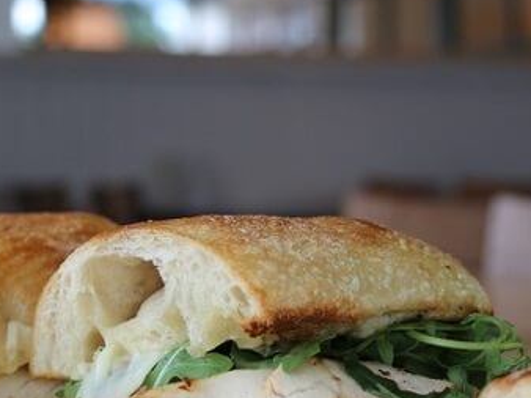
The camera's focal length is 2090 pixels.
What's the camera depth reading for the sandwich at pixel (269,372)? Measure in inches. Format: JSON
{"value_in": 21.2}
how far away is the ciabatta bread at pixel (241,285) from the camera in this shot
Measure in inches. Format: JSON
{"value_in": 20.4}
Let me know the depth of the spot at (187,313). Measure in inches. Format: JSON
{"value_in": 21.3}
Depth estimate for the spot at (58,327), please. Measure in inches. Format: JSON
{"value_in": 22.4}
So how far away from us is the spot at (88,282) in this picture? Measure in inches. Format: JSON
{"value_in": 22.0}
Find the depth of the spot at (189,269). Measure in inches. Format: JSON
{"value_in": 20.9}
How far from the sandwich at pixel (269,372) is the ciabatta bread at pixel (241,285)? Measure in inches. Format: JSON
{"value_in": 1.2}
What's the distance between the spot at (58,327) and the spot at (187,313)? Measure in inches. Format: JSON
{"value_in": 1.9}
